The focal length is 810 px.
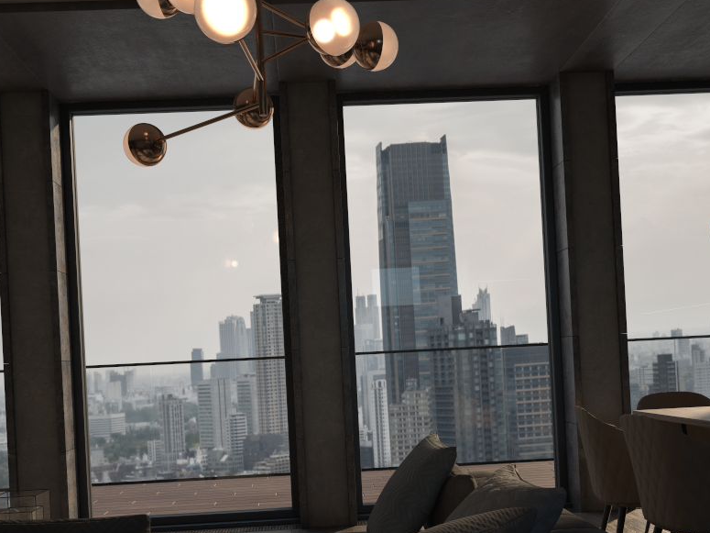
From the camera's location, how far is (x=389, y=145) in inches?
233

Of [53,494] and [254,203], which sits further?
[254,203]

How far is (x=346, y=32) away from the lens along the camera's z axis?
2.86m

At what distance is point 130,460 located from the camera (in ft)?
18.2

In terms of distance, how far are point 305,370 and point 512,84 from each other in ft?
8.22

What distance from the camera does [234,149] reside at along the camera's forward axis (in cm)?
585

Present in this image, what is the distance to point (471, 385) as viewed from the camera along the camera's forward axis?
574cm

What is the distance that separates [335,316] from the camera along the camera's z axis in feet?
18.0

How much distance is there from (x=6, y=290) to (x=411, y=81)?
121 inches

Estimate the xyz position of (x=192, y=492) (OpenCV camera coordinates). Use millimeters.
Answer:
(-1141, 1580, 5534)

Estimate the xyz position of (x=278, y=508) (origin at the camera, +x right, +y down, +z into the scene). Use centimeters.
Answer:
(-54, 170, 556)

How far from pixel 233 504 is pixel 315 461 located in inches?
28.2

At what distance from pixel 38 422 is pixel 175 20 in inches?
106

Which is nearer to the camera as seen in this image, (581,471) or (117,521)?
(117,521)

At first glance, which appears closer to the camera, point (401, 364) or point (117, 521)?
point (117, 521)

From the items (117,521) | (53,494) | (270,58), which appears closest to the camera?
(117,521)

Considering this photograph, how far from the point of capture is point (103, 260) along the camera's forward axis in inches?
224

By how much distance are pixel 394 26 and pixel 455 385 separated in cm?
244

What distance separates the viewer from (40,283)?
539cm

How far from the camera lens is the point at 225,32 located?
252 cm

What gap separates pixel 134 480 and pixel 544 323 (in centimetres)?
312

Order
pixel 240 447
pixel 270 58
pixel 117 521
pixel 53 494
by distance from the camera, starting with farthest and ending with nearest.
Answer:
pixel 240 447 → pixel 53 494 → pixel 270 58 → pixel 117 521

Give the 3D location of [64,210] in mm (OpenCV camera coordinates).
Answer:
(-2016, -383, 5663)
